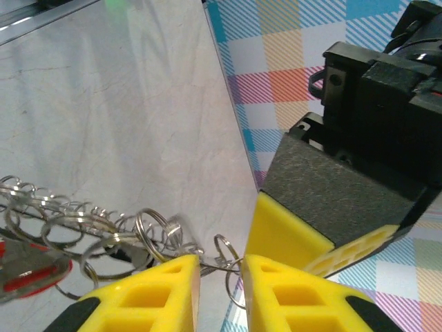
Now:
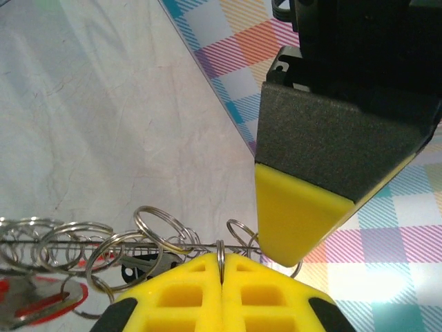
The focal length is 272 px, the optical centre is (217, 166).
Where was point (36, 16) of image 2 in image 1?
[104, 23]
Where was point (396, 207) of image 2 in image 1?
[378, 271]
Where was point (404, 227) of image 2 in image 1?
[380, 293]
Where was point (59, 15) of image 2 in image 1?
[123, 25]
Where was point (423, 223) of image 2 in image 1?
[399, 294]
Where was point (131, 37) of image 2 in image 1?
[177, 54]
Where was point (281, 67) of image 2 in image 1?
moved
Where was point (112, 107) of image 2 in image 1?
[144, 114]
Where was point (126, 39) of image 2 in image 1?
[172, 56]
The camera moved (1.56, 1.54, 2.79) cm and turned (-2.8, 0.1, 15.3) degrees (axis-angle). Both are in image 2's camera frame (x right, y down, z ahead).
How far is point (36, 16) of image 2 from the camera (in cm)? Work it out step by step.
In image 1: (104, 23)
Lens distortion: small
Corrected for the turn = (104, 23) rotated by (2.8, -0.1, -15.3) degrees = (64, 42)
Disparity in x = 64 − 36 = 28 px
Pixels from centre = 64 − 217 = -153 px
Depth = (focal length × move right − pixels from centre × move ahead) ÷ disparity = (272 × 1.56 − (-153) × 2.79) ÷ 28 = (424.32 − (-426.87)) ÷ 28 = 851.19 ÷ 28 = 30.4 cm
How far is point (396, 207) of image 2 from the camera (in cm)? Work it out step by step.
In image 1: (378, 271)
Lens distortion: small
Corrected for the turn = (378, 271) rotated by (2.8, -0.1, -15.3) degrees = (395, 211)
Disparity in y = 211 − 207 = 4 px, too small to triangulate
Depth ≈ 69.7 cm
